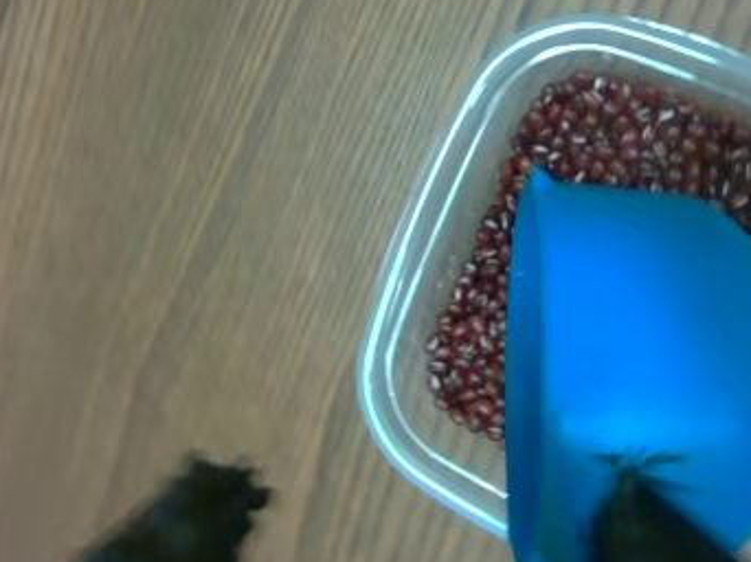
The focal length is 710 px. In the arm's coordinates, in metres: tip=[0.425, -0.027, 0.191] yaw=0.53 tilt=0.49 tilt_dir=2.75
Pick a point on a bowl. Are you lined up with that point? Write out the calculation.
Bowl: at (446, 459)
Spot straight below the gripper: (582, 309)
Error right in the image ≈ -0.036 m
Error up in the image ≈ -0.044 m
Image right, in the arm's axes = (cos(yaw), sin(yaw)) = (cos(0.53), sin(0.53)) = (0.863, 0.506)
Image up, in the arm's axes = (-sin(yaw), cos(yaw)) = (-0.506, 0.863)
Move = error right * image right + error up * image up = -0.036 * (0.863, 0.506) + (-0.044) * (-0.506, 0.863) = (-0.009, -0.056) m
Target = tip + move = (0.425, -0.027) + (-0.009, -0.056) = (0.416, -0.083) m
Length of the move = sqrt((-0.009)^2 + (-0.056)^2) = 0.057 m
Lined up (within 0.02 m)? 0.057 >= 0.02, so no
